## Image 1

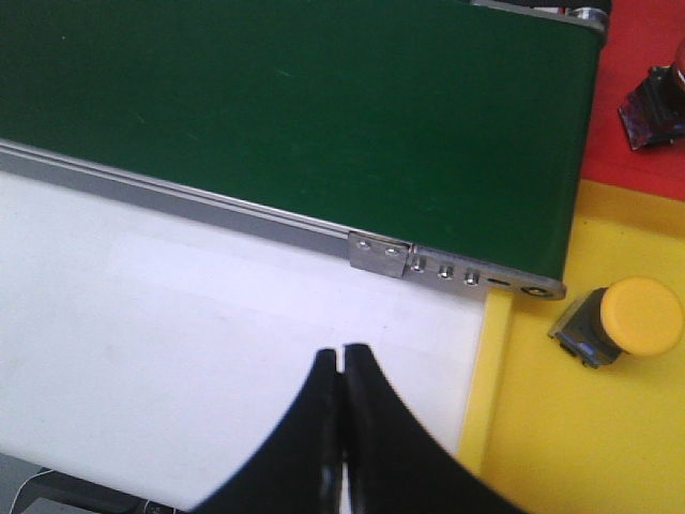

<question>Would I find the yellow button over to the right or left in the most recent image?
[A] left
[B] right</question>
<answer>[B]</answer>
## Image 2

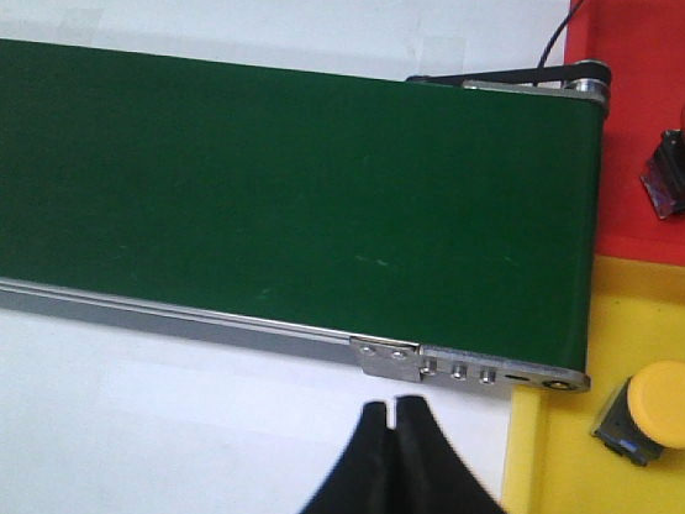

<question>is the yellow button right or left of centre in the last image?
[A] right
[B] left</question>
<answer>[A]</answer>
